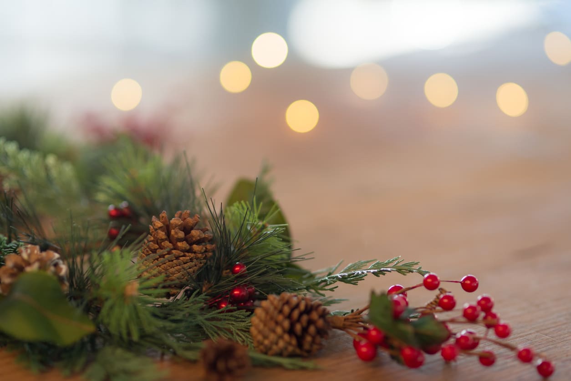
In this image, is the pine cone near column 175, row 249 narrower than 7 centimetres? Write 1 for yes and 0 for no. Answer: 1
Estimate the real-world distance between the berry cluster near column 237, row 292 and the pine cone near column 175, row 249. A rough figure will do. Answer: 5 centimetres
